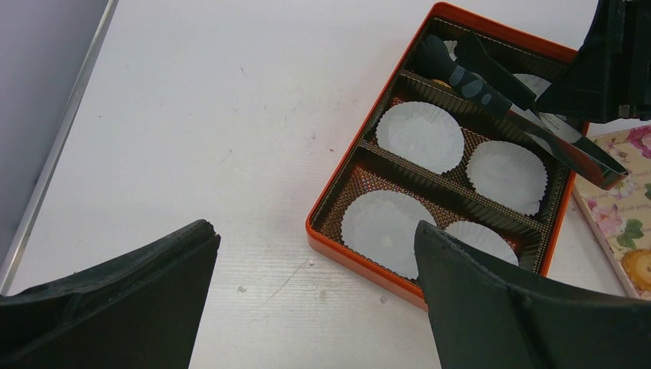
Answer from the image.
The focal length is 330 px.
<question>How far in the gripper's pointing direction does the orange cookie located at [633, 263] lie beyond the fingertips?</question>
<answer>Around 2.7 inches to go.</answer>
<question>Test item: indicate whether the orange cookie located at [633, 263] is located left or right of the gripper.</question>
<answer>For the orange cookie located at [633, 263], it's right.</answer>
